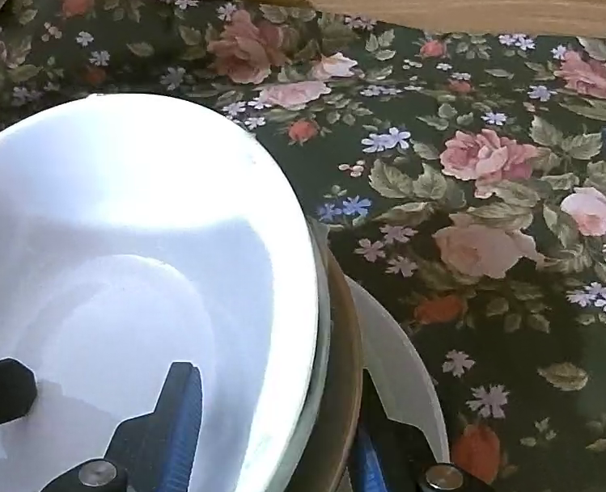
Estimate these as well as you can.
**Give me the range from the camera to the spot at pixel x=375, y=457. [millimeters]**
86 mm

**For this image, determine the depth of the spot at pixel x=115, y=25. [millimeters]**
310 mm

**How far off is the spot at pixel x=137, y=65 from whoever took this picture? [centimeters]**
33.8 cm

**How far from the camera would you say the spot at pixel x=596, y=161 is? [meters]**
0.254 m

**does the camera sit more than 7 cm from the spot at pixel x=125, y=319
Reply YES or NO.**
YES

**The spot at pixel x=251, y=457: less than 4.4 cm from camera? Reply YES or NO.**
NO

